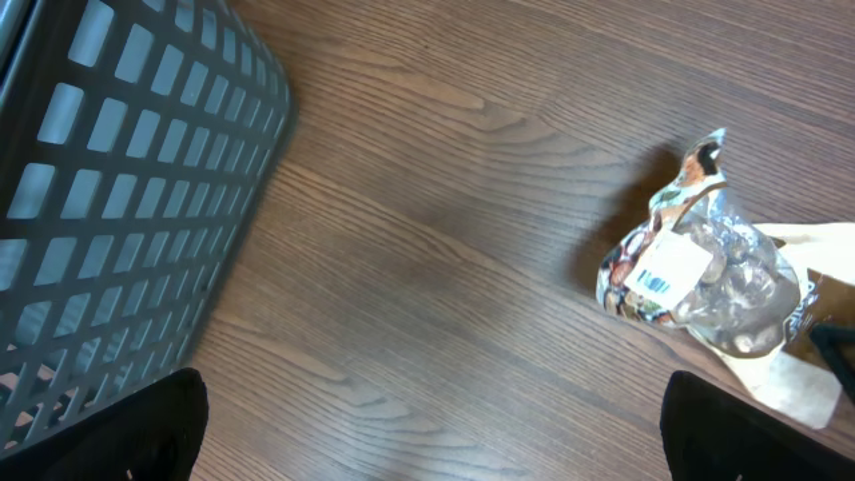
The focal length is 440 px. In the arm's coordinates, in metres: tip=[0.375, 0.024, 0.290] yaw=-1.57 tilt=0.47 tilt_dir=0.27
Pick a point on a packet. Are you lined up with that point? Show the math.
Packet: at (716, 275)
Going straight down, the gripper lands at: (472, 278)
Gap right in the picture ≈ 0.181 m
Gap up in the picture ≈ 0.010 m
Picture right, in the arm's axes = (cos(yaw), sin(yaw)) = (cos(-1.57), sin(-1.57)) = (0.001, -1.000)
Picture up, in the arm's axes = (-sin(yaw), cos(yaw)) = (1.000, 0.001)
Move = gap right * picture right + gap up * picture up = 0.181 * (0.001, -1.000) + 0.010 * (1.000, 0.001) = (0.010, -0.181) m
Goal = tip + move = (0.375, 0.024) + (0.010, -0.181) = (0.385, -0.157) m
Length of the move = sqrt(0.010^2 + (-0.181)^2) = 0.181 m
Lined up (within 0.02 m)? 0.181 >= 0.02, so no
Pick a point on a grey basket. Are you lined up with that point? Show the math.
Grey basket: at (150, 111)
Going straight down, the gripper lands at: (472, 278)
Gap right in the picture ≈ -0.172 m
Gap up in the picture ≈ 0.104 m
Picture right, in the arm's axes = (cos(yaw), sin(yaw)) = (cos(-1.57), sin(-1.57)) = (0.001, -1.000)
Picture up, in the arm's axes = (-sin(yaw), cos(yaw)) = (1.000, 0.001)
Move = gap right * picture right + gap up * picture up = -0.172 * (0.001, -1.000) + 0.104 * (1.000, 0.001) = (0.104, 0.172) m
Goal = tip + move = (0.375, 0.024) + (0.104, 0.172) = (0.479, 0.196) m
Length of the move = sqrt(0.104^2 + 0.172^2) = 0.201 m
Lined up (within 0.02 m)? 0.201 >= 0.02, so no
